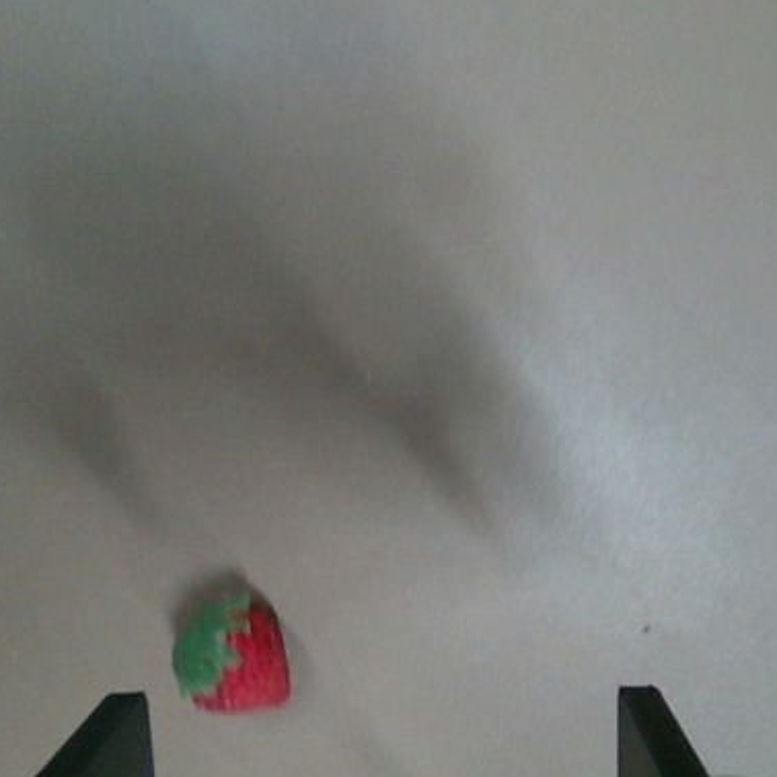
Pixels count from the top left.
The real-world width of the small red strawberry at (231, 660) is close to 3.0cm.
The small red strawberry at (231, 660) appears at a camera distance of 21.4cm.
